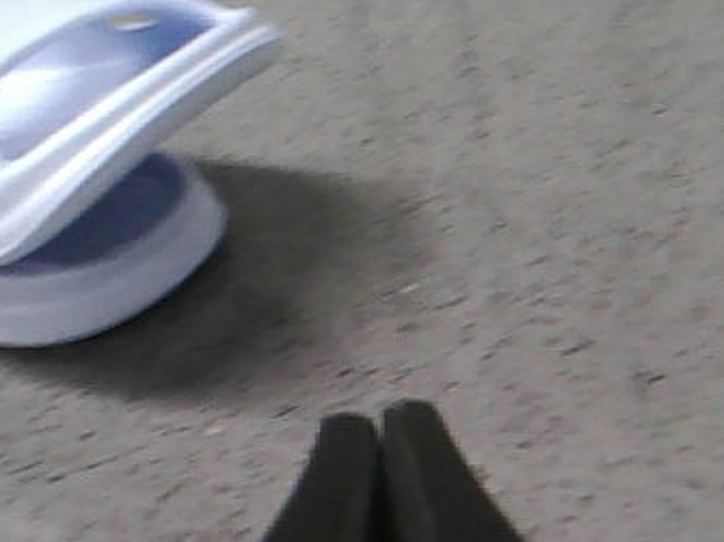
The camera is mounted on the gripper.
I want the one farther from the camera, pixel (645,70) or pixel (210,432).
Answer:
Pixel (645,70)
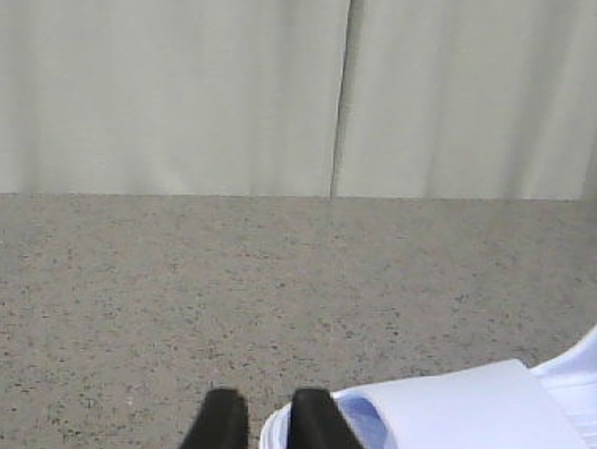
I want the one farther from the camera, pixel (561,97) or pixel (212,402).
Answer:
Pixel (561,97)
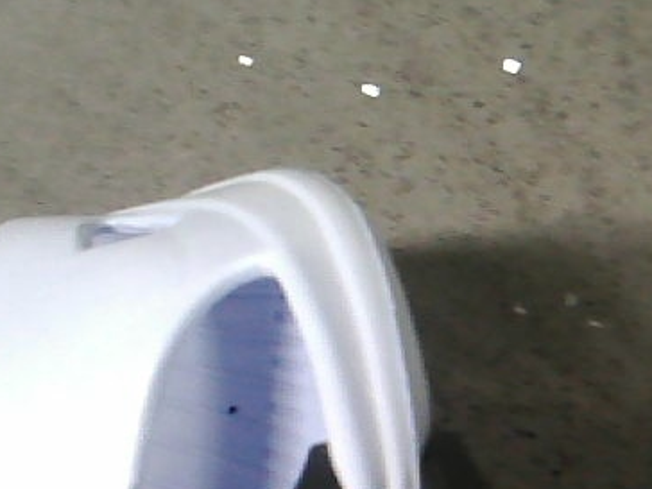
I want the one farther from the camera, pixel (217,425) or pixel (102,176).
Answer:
Pixel (102,176)
